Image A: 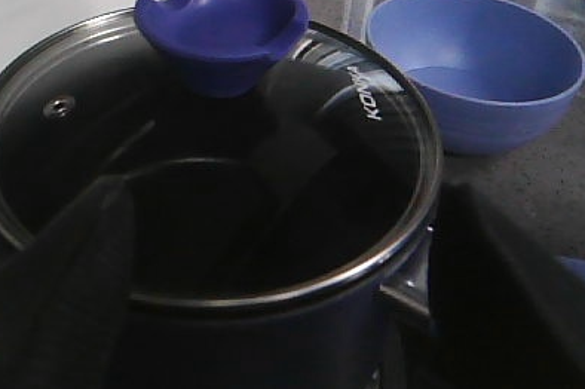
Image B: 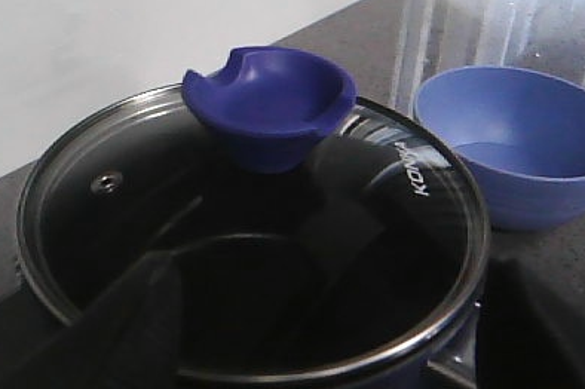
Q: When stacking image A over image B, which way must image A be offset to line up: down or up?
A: Down
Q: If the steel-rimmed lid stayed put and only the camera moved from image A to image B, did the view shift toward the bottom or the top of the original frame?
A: The top
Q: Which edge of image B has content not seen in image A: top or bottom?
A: Top
